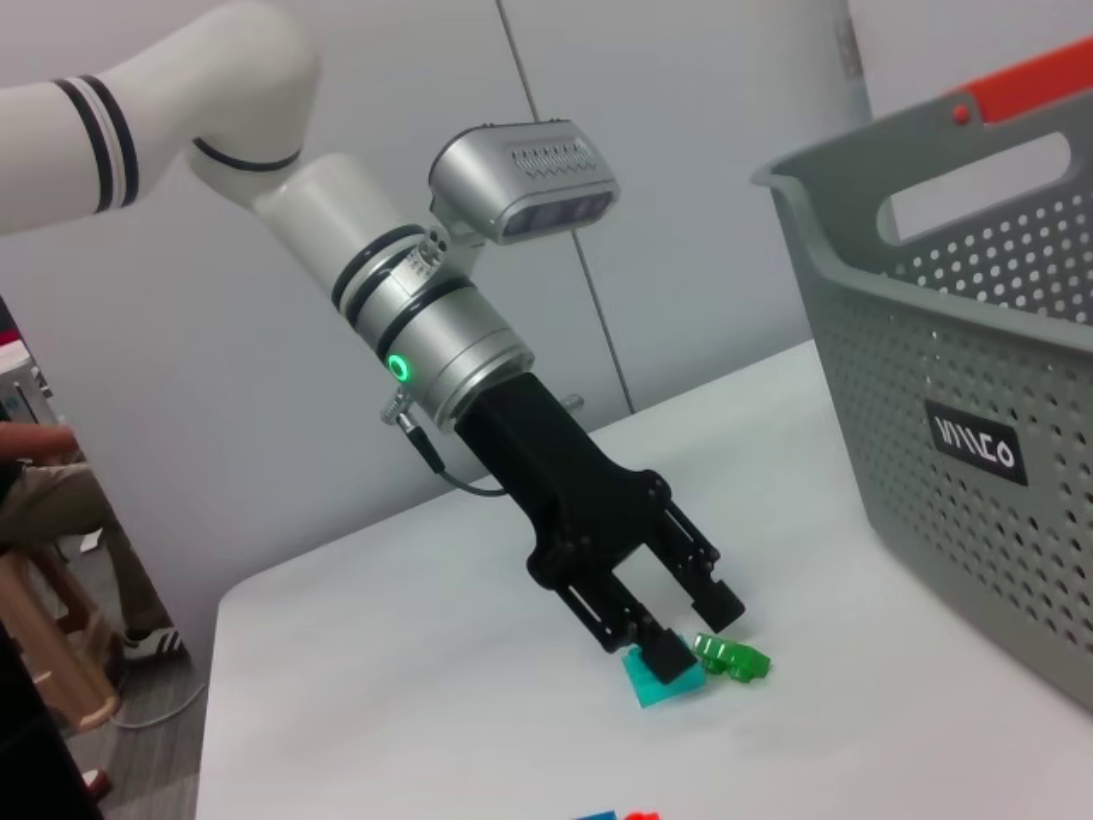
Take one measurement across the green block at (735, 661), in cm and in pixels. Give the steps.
Actual size ~ 3.5 cm
Edge pixels: (693, 647), (767, 672)
Size in the image = sqrt((767 - 693)**2 + (672 - 647)**2) = 78 px
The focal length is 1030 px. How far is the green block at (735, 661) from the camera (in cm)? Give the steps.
Distance = focal length * actual size / size in the image = 1030 * 3.5 / 78 = 46.2 cm
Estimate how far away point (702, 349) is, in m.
0.886
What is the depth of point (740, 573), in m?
0.555
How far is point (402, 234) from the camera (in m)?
0.503
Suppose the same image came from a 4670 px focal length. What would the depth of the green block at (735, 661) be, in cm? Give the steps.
Distance = focal length * actual size / size in the image = 4670 * 3.5 / 78 = 209.6 cm
